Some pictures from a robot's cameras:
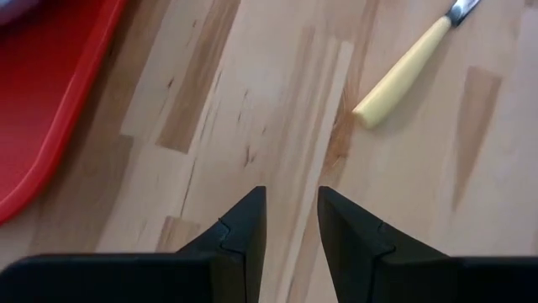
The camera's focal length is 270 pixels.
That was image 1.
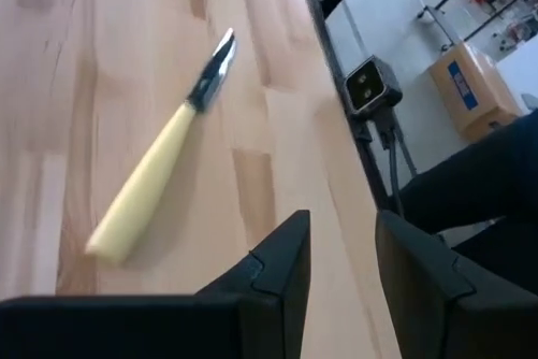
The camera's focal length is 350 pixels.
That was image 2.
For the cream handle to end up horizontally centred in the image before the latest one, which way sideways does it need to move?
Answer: left
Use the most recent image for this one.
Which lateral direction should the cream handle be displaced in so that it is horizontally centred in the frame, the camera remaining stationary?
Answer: right
